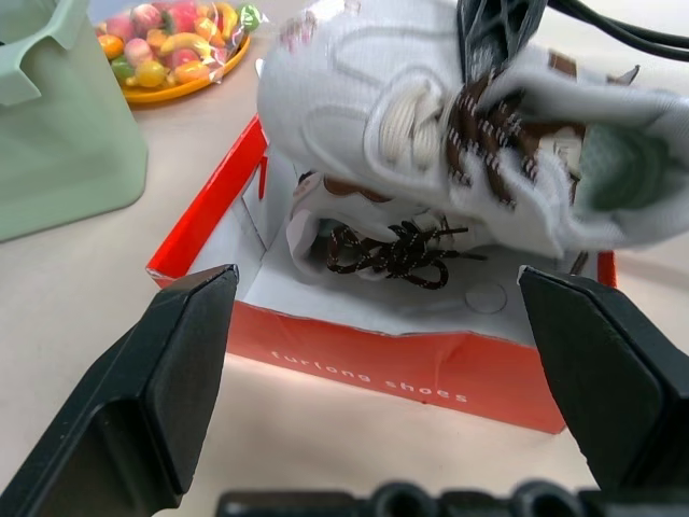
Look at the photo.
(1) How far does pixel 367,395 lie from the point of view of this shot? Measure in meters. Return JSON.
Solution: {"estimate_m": 0.214}
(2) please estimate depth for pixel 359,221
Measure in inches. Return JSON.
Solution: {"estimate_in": 8.2}
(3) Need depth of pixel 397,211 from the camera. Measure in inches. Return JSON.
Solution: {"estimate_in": 7.8}
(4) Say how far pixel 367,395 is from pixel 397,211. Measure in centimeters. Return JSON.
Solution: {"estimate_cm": 9.3}
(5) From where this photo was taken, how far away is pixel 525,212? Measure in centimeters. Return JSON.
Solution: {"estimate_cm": 12.0}
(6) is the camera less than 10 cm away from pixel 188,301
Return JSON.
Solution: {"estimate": true}
